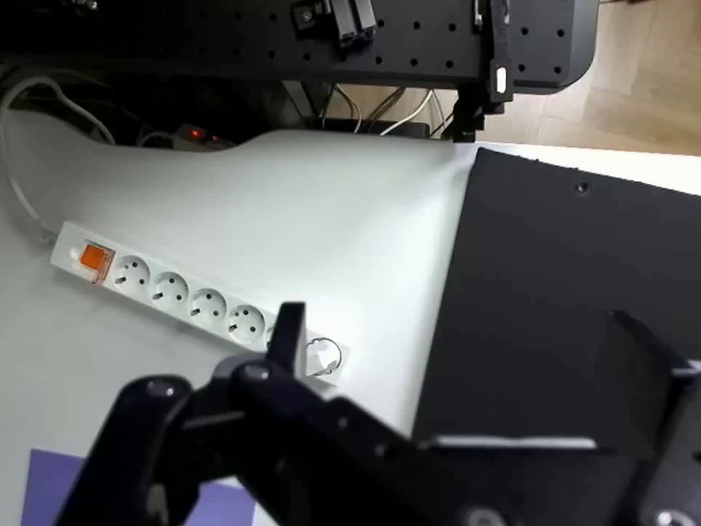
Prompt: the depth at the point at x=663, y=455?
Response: 8.5cm

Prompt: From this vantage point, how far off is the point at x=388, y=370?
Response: 59.4cm

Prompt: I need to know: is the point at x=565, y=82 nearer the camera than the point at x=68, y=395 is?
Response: yes

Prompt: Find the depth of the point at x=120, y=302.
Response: 59.0cm

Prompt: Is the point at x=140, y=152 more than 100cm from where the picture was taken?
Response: no

